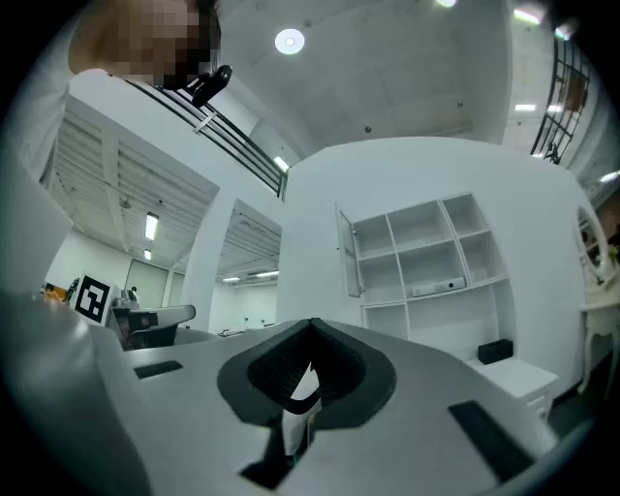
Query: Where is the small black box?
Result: The small black box is on the white desk surface below the shelves.
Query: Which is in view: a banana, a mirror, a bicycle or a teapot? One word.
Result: Mirror
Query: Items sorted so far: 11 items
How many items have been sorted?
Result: So far, 11 items have been sorted.
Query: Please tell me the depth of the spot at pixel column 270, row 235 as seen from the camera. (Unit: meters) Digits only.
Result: 2.7
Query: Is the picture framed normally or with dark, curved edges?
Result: The picture has dark, curved edges, like a fisheye view.
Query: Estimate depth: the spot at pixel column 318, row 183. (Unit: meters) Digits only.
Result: 2.0
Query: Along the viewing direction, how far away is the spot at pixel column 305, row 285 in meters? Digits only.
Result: 1.5
